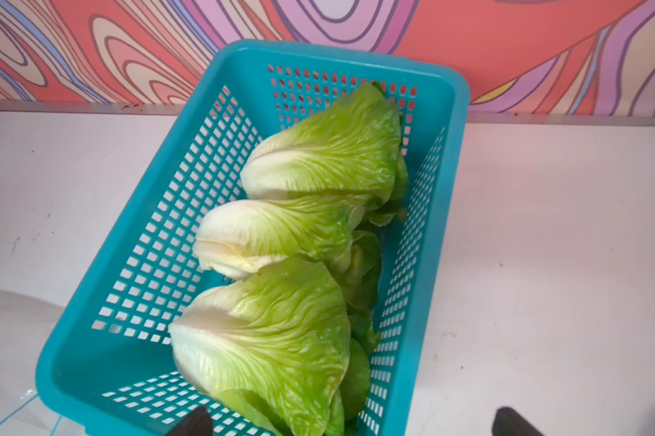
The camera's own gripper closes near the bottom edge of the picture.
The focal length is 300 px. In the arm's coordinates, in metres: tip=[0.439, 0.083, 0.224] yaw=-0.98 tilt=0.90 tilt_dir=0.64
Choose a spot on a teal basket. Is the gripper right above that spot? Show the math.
Teal basket: pixel (73, 379)
Going straight down, the gripper lands at: (364, 410)
Offset right in the picture ≈ -0.216 m
Offset up in the picture ≈ 0.017 m
Picture right, in the arm's axes = (cos(yaw), sin(yaw)) = (cos(-0.98), sin(-0.98)) = (0.557, -0.830)
Picture up, in the arm's axes = (-sin(yaw), cos(yaw)) = (0.830, 0.557)
Move = offset right · picture right + offset up · picture up = -0.216 · (0.557, -0.830) + 0.017 · (0.830, 0.557) = (-0.106, 0.189) m
Target = tip + move = (0.439, 0.083) + (-0.106, 0.189) = (0.333, 0.272) m
Distance to move = √((-0.106)² + 0.189²) = 0.217 m
Lined up (within 0.02 m)? 0.217 ≥ 0.02, so no
